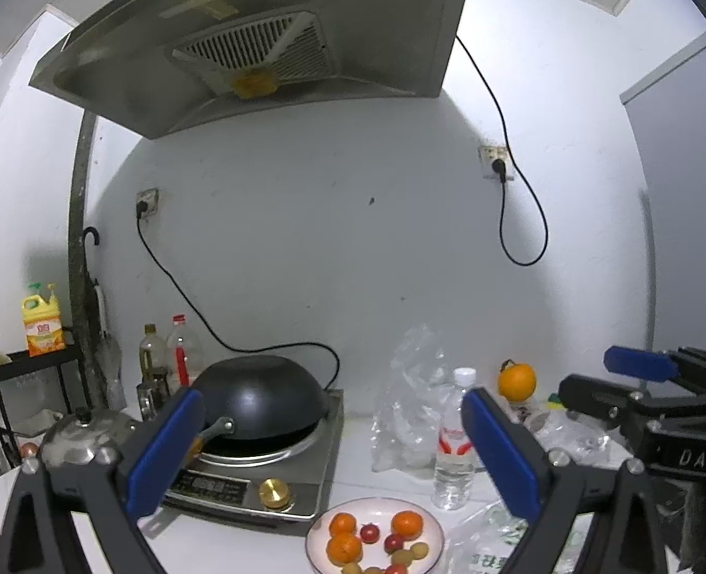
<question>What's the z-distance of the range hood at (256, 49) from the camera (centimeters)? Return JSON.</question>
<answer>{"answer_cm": 50.2}</answer>
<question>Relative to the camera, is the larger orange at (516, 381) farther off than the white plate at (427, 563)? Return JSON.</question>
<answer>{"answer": true}</answer>
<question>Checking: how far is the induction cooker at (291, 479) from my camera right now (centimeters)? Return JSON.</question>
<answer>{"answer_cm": 38.0}</answer>
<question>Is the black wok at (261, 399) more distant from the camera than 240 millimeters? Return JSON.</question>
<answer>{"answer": true}</answer>
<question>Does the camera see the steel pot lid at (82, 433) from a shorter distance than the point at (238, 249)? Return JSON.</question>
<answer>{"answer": true}</answer>
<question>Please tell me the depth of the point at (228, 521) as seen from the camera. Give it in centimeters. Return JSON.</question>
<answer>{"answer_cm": 35.0}</answer>
